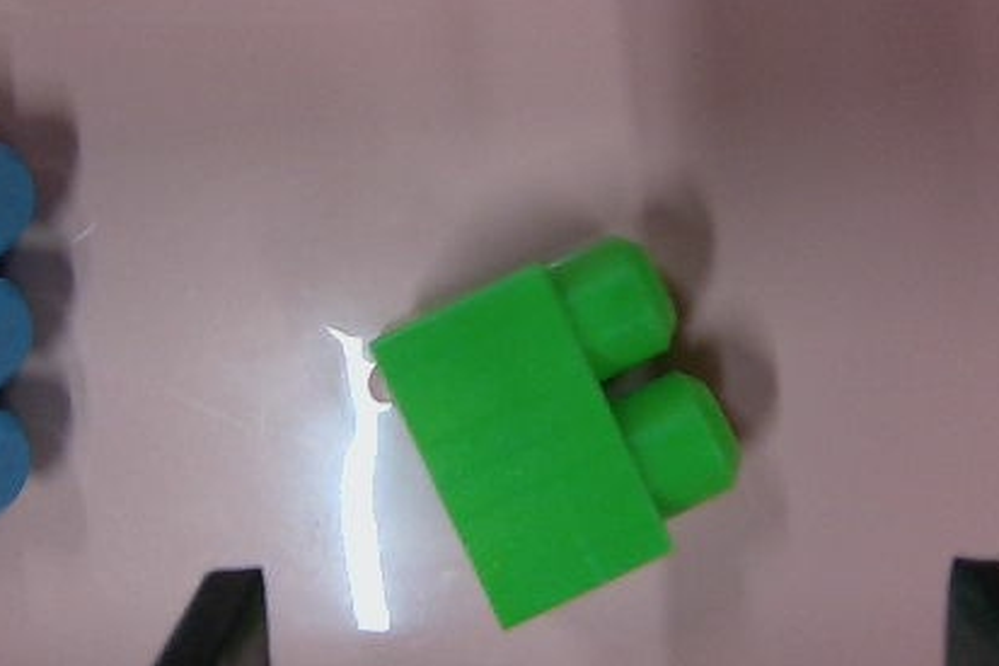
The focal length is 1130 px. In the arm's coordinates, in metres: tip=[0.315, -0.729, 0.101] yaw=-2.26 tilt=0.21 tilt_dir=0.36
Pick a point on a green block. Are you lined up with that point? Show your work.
Green block: pixel (552, 425)
Where the gripper would land: (638, 469)
Offset right in the image ≈ -0.017 m
Offset up in the image ≈ 0.009 m
Image right, in the arm's axes = (cos(yaw), sin(yaw)) = (cos(-2.26), sin(-2.26)) = (-0.636, -0.772)
Image up, in the arm's axes = (-sin(yaw), cos(yaw)) = (0.772, -0.636)
Move = offset right * image right + offset up * image up = -0.017 * (-0.636, -0.772) + 0.009 * (0.772, -0.636) = (0.018, 0.007) m
Target = tip + move = (0.315, -0.729) + (0.018, 0.007) = (0.333, -0.722) m
Length of the move = sqrt(0.018^2 + 0.007^2) = 0.019 m
Lined up (within 0.02 m)? 0.019 < 0.02, so yes
